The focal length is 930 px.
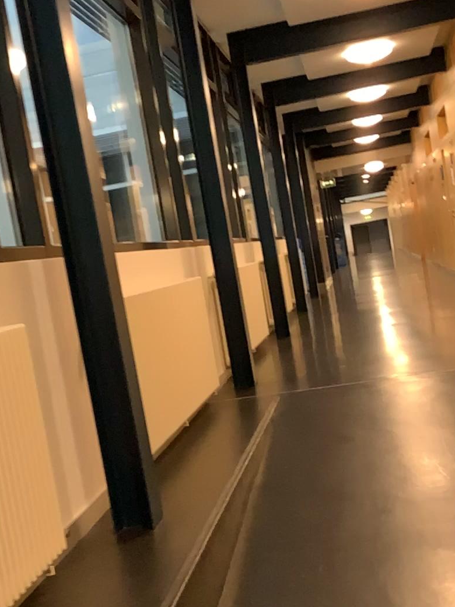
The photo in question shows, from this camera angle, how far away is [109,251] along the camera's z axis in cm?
350

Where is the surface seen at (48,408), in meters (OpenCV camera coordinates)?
(-0.66, 0.39, 3.37)

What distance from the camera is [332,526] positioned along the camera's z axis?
3.66 metres

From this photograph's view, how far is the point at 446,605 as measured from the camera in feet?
9.43

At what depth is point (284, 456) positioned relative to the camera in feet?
15.2

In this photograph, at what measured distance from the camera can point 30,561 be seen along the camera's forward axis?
8.79ft

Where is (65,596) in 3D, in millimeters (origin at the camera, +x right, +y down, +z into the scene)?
(-493, 896, 2788)

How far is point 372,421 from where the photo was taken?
16.3ft

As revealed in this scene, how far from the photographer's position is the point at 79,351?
3.49 metres

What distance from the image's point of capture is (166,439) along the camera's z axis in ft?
14.6

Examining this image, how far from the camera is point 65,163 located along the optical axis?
3385mm
